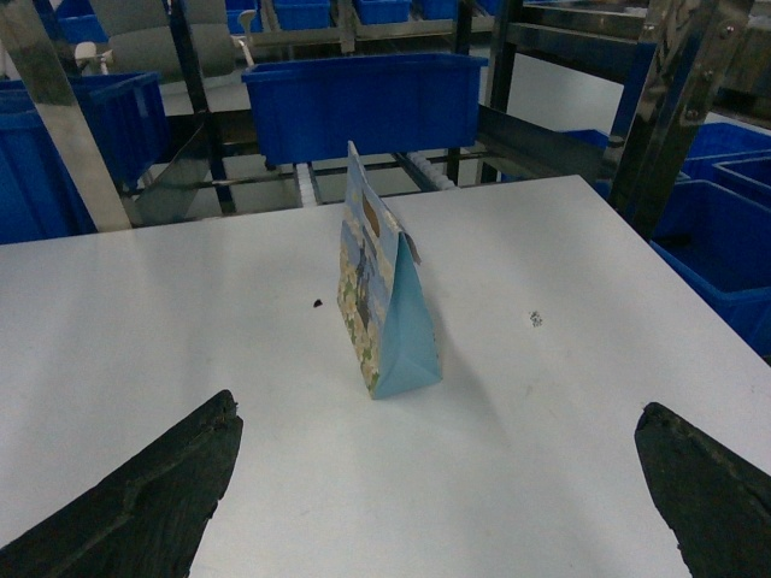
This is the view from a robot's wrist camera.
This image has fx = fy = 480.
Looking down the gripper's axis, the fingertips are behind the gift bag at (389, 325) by 195mm.
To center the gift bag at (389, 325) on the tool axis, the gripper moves 16mm left and 108mm down.
